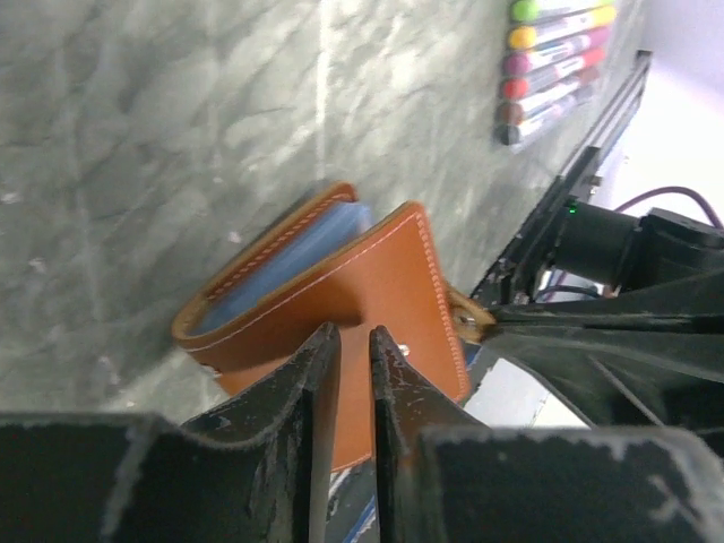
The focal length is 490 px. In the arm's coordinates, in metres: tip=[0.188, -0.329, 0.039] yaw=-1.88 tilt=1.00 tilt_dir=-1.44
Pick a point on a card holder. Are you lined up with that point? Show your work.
Card holder: at (329, 270)
Where the gripper would land if lowered straight down: (272, 295)
Gap right in the image ≈ -0.004 m
Gap up in the image ≈ 0.021 m
Image right, in the arm's axes = (cos(yaw), sin(yaw)) = (cos(-1.88), sin(-1.88)) = (-0.304, -0.953)
Image up, in the arm's axes = (-sin(yaw), cos(yaw)) = (0.953, -0.304)
Move = gap right × image right + gap up × image up = -0.004 × (-0.304, -0.953) + 0.021 × (0.953, -0.304) = (0.021, -0.003) m
Goal = tip + move = (0.188, -0.329) + (0.021, -0.003) = (0.209, -0.332) m
Distance to move = √(0.021² + (-0.003)²) = 0.021 m
Lined up (within 0.02 m)? 0.021 ≥ 0.02, so no
